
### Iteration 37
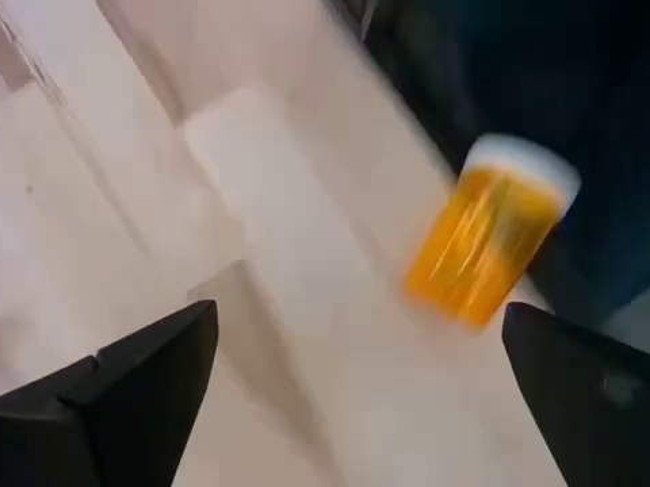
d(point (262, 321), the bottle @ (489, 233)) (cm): 10.9

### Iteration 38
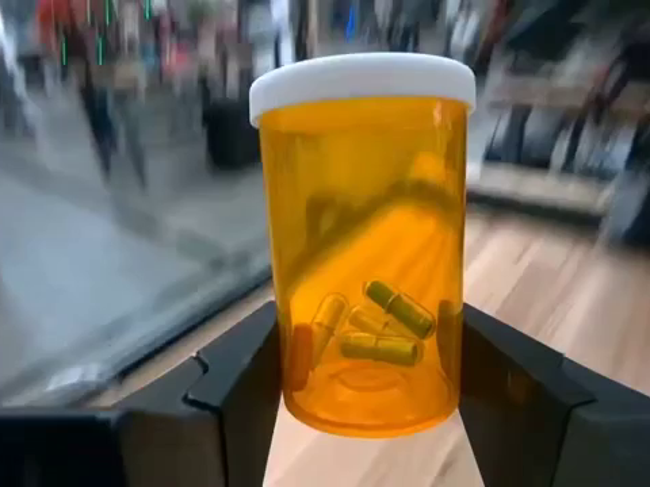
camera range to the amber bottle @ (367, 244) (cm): 8.5
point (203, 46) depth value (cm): 374.1
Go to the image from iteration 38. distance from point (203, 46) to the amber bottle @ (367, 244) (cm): 415.5
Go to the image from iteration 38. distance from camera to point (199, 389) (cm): 6.3
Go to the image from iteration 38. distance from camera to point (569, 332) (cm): 43.7
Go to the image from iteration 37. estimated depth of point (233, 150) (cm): 21.2
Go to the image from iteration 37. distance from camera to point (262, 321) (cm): 20.5
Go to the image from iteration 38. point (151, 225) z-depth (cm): 278.2
